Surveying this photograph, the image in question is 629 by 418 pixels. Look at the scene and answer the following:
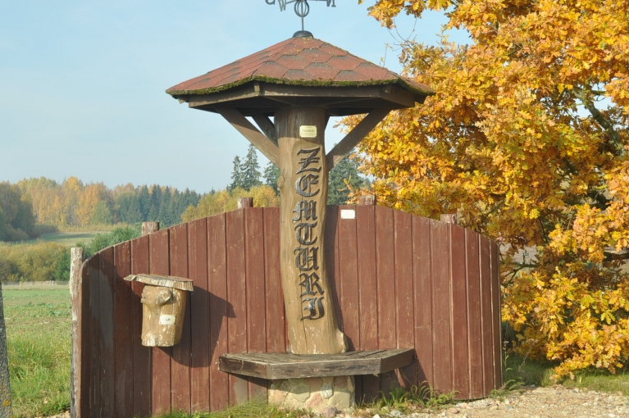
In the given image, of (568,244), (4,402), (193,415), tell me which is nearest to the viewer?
(4,402)

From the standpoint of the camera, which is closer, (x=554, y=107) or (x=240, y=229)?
(x=240, y=229)

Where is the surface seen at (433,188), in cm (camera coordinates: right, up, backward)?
(144, 25, -844)

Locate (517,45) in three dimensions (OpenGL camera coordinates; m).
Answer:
(2.49, 2.02, -8.56)

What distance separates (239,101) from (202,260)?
1.53 meters

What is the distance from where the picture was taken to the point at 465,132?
9.02 meters

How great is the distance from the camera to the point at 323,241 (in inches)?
259

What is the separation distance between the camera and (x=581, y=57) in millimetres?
7385

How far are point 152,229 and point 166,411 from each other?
1.64m

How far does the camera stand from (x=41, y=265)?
47667mm

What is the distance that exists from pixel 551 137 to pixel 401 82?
2.27 meters

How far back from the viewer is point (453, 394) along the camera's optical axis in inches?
272

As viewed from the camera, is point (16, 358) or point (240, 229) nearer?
point (240, 229)

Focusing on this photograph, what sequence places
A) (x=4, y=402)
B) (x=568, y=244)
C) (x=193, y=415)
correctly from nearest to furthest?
1. (x=4, y=402)
2. (x=193, y=415)
3. (x=568, y=244)

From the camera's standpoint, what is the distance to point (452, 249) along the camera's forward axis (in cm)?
693

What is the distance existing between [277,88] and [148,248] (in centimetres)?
185

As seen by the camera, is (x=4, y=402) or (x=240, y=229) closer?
(x=4, y=402)

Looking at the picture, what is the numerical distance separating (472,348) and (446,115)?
296 centimetres

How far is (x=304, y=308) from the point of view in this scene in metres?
6.47

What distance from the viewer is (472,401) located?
700 cm

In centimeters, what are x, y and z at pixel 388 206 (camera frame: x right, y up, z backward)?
(95, 4, -900)

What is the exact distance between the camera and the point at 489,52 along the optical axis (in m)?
8.34

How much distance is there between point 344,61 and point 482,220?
3522 mm
